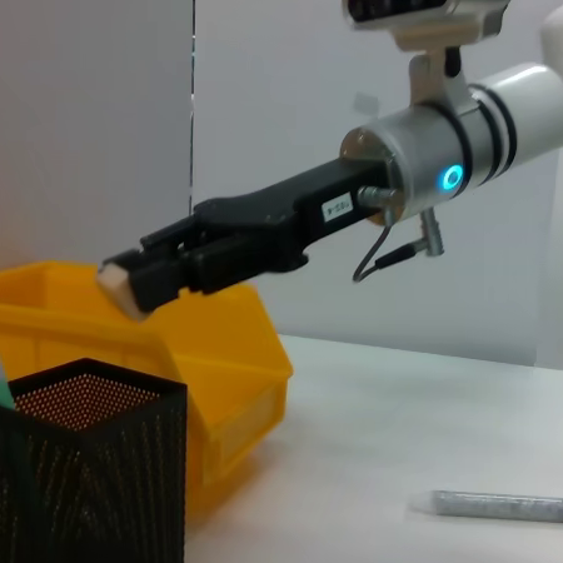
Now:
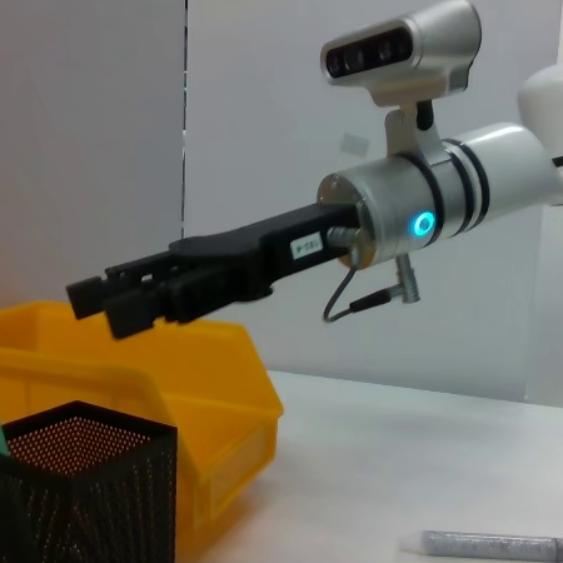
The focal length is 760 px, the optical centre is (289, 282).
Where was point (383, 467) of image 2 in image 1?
[393, 428]
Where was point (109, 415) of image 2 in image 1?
[118, 372]
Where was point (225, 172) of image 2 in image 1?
[234, 132]
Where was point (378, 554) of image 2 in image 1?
[388, 514]
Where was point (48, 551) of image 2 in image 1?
[58, 505]
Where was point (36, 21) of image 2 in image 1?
out of view
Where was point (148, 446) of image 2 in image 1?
[157, 402]
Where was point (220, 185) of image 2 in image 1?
[229, 146]
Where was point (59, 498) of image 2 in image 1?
[69, 452]
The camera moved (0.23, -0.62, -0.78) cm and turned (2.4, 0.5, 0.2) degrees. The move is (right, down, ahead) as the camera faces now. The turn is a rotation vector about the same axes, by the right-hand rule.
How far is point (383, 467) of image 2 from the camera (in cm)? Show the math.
Same point in image 1: (393, 428)
Lens distortion: small
With the camera's turn undone = (393, 428) rotated by (-2.4, -0.5, -0.2) degrees = (388, 461)
Parallax in y = 461 − 467 = -6 px, too small to triangulate
Depth ≈ 62.4 cm
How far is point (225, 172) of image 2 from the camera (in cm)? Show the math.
Same point in image 1: (234, 132)
Lens distortion: small
With the camera's turn undone = (234, 132) rotated by (-2.4, -0.5, -0.2) degrees = (227, 165)
Parallax in y = 165 − 172 = -7 px, too small to triangulate
Depth ≈ 87.2 cm
